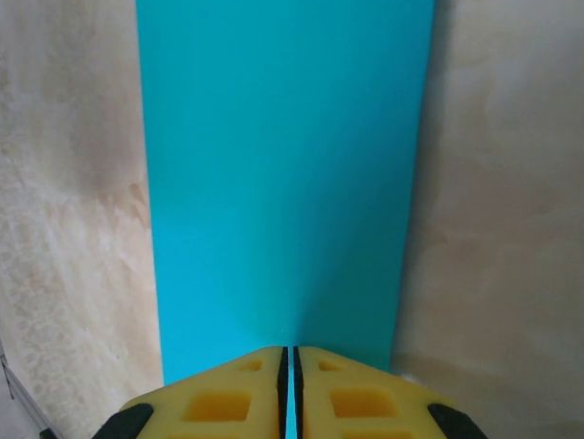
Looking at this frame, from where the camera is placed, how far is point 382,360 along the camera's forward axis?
9.3cm

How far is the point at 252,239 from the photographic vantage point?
0.360 ft

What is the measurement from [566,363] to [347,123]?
0.209 ft

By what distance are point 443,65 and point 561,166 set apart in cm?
2.8

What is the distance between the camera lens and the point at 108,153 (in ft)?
0.571

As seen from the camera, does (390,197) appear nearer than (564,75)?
No

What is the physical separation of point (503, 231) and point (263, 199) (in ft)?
0.193

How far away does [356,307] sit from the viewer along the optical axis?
9.4cm

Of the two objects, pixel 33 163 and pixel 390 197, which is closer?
pixel 390 197

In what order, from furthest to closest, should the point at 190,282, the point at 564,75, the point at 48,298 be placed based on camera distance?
1. the point at 48,298
2. the point at 190,282
3. the point at 564,75

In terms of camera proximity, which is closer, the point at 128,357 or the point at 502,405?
the point at 502,405

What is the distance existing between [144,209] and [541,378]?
5.85 inches

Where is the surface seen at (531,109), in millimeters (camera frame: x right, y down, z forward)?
(41, -19, 64)

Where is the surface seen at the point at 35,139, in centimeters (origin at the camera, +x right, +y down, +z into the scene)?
(-16.4, -5.1, 23.8)

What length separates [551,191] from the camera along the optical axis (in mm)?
65

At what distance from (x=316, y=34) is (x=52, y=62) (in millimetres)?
175

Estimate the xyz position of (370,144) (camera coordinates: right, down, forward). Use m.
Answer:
(0.017, -0.016, 0.083)

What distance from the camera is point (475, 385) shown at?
0.268 feet

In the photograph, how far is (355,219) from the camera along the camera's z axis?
8.9 centimetres

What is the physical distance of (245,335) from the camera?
11.6 cm

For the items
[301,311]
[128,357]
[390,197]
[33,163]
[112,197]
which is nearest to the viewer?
[390,197]

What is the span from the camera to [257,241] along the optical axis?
0.357 feet

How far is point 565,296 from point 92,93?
0.620ft
